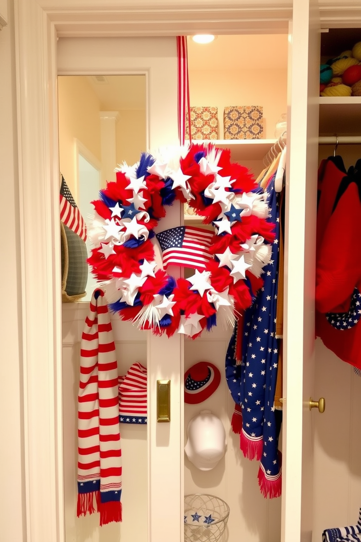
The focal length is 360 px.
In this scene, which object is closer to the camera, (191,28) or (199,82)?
(191,28)

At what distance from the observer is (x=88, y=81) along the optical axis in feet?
3.83

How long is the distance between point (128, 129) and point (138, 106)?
78 mm

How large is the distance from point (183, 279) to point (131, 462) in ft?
2.21

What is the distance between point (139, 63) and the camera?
1.14m

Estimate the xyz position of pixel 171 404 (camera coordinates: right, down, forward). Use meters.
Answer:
(-0.03, 0.44, 1.18)

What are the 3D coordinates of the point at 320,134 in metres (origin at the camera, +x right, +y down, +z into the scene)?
(0.61, -0.59, 1.54)

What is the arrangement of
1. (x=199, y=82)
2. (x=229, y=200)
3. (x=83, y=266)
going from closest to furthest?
(x=229, y=200) < (x=83, y=266) < (x=199, y=82)

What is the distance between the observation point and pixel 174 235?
1113mm

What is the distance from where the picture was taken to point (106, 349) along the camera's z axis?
48.3 inches

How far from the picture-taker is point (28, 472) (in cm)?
109

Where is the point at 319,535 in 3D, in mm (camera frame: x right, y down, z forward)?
(626, 1191, 1604)

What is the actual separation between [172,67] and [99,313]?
0.84 meters

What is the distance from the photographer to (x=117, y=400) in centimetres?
124

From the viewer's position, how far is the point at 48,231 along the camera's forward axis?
108 centimetres

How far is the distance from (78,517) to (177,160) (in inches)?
49.1

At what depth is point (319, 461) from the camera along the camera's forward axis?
161 cm

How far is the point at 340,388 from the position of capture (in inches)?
62.3

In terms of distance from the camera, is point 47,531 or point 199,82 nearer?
point 47,531

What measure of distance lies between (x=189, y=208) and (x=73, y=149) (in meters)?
0.70

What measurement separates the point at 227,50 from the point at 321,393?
1.85 metres

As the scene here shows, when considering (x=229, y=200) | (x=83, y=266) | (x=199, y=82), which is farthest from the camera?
(x=199, y=82)
